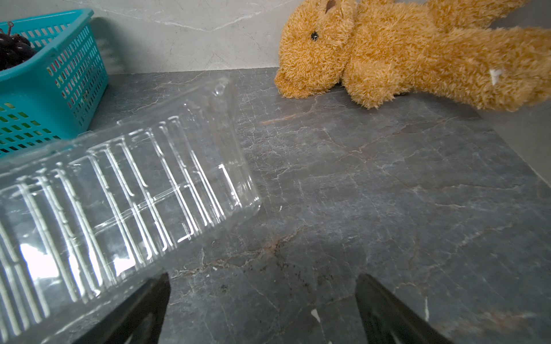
Query: As a diptych made by cutting this image in two, which panel shows the brown teddy bear, left or right?
Result: right
Query: Suppose someone pokes the brown teddy bear so it slides left in the picture; does it go away from the centre or toward the centre of the frame?
Result: toward the centre
